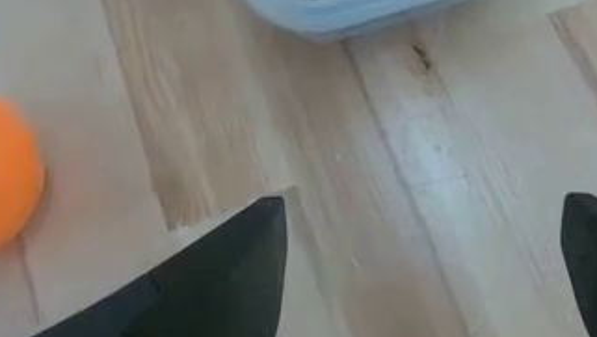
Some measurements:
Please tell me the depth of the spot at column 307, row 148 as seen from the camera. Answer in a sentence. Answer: Measured from the camera, the spot at column 307, row 148 is 208mm away.
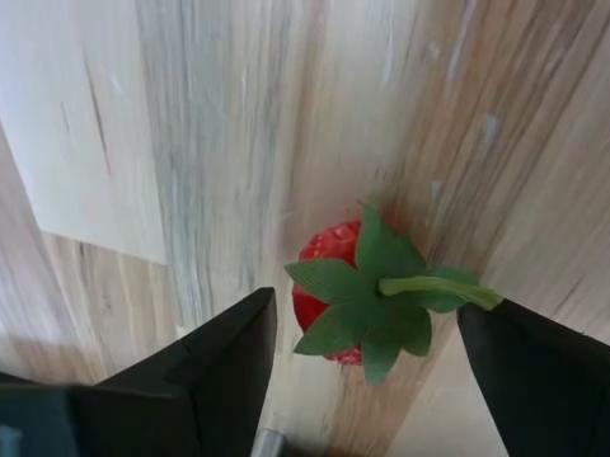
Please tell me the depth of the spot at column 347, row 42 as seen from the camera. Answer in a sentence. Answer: Measured from the camera, the spot at column 347, row 42 is 80mm away.
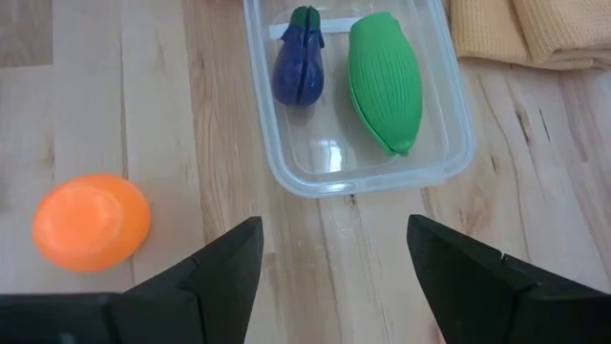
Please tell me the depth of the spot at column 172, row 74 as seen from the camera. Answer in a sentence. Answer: Measured from the camera, the spot at column 172, row 74 is 218mm away.
